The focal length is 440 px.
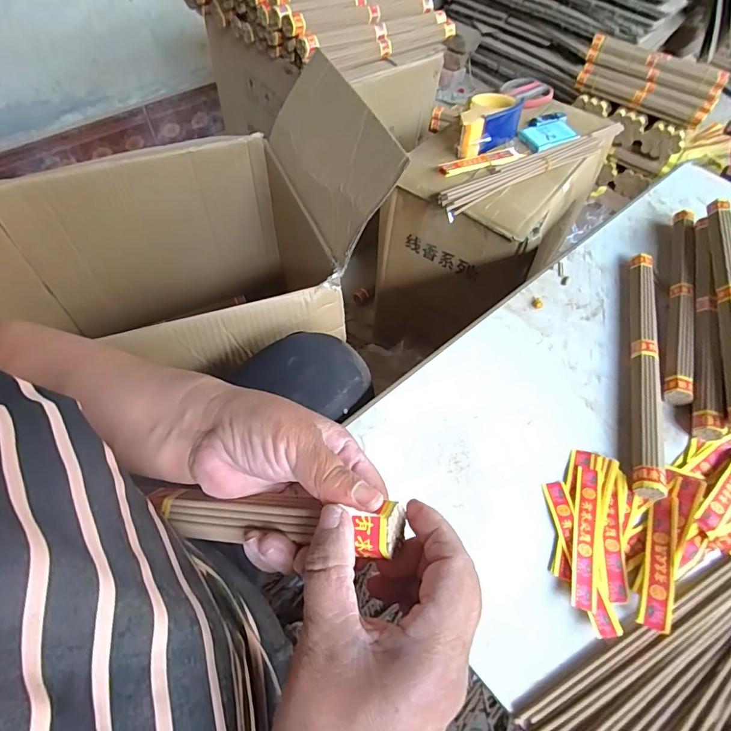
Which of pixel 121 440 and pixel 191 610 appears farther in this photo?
pixel 121 440

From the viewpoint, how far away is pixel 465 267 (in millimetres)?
760

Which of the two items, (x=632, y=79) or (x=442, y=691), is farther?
(x=632, y=79)

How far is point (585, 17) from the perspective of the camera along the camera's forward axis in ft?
4.55

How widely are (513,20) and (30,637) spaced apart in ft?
6.42

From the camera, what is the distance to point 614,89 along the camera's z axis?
1114 mm

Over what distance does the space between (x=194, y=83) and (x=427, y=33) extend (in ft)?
2.36

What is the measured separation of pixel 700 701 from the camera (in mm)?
314

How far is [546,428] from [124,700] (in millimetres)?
393

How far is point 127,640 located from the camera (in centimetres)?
16.8

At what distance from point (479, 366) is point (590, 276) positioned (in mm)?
220

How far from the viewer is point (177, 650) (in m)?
0.18

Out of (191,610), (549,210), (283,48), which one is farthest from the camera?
(283,48)

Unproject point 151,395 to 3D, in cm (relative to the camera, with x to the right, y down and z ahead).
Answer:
(-12.2, 1.7, 25.1)

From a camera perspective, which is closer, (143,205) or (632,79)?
(143,205)

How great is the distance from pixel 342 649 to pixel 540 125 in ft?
2.90

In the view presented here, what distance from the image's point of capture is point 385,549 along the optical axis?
0.640ft

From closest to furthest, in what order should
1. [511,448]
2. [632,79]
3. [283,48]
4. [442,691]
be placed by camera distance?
[442,691]
[511,448]
[283,48]
[632,79]

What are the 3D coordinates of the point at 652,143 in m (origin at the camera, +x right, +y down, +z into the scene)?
(0.729, -0.563, 1.122)

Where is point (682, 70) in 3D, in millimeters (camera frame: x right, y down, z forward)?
(741, -690, 1031)

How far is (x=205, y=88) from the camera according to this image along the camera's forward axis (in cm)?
126.8

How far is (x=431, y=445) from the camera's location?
42.2 centimetres

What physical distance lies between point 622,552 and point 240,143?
2.419 ft
